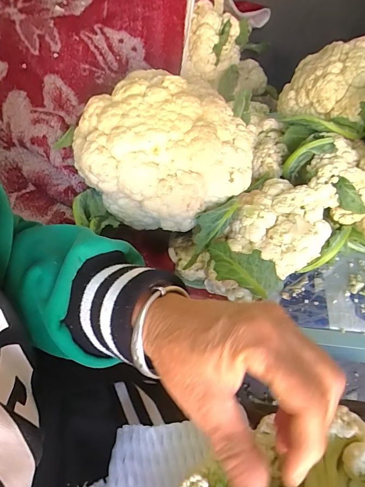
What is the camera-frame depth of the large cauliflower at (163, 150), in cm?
34.2
